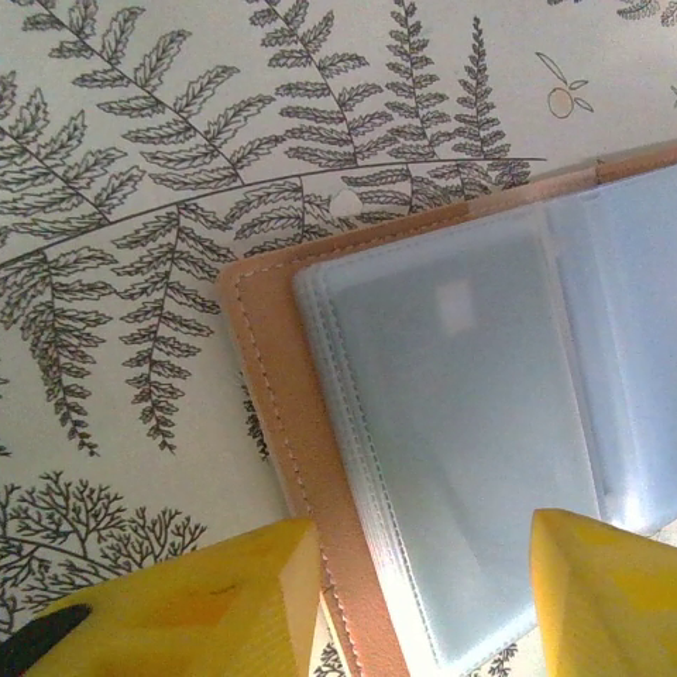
Aligning the claw with the fern-print cloth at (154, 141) in the gripper's frame takes 1.9 inches to the left and 2.4 inches up.
Getting the fingertips onto the card holder at (509, 370) requires moving 0.8 inches to the right, 0.5 inches up and 1.5 inches forward.
Projected onto the approach axis, the distance from the fingertips to the fern-print cloth comes to 1.4 inches.
